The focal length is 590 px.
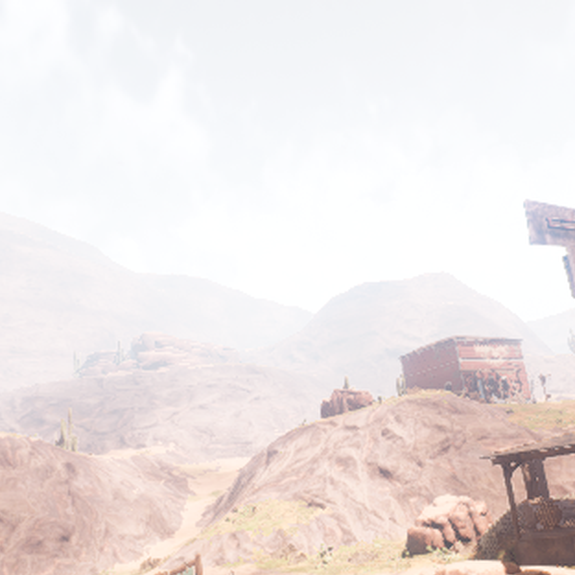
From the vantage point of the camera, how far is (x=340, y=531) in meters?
31.6

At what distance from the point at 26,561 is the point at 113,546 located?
494 cm

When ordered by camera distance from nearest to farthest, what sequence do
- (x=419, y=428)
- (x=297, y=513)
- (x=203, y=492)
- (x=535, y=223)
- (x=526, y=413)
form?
(x=535, y=223)
(x=297, y=513)
(x=419, y=428)
(x=526, y=413)
(x=203, y=492)

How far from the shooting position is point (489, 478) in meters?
33.3

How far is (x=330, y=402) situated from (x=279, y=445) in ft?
18.8

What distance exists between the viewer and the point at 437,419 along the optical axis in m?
37.4

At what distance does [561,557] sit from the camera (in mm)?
17520

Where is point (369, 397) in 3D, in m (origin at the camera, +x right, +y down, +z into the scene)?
(6.74, 8.69, 45.89)

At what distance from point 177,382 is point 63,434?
64.2 feet

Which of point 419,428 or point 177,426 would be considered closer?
point 419,428

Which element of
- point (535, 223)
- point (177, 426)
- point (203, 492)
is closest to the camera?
point (535, 223)

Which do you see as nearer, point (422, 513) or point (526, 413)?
point (422, 513)

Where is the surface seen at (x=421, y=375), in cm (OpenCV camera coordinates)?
(1385, 897, 5826)

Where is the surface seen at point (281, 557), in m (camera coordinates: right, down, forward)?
(-0.06, 13.10, 29.01)

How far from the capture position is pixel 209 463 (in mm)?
65827

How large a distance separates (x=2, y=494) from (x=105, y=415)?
115 ft

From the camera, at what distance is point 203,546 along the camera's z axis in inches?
1288

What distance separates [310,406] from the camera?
78561mm

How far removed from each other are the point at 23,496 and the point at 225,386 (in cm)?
3855

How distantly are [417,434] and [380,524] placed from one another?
7143 millimetres

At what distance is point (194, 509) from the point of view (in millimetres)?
49555

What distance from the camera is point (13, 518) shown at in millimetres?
38626

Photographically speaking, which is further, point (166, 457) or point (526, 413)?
point (166, 457)
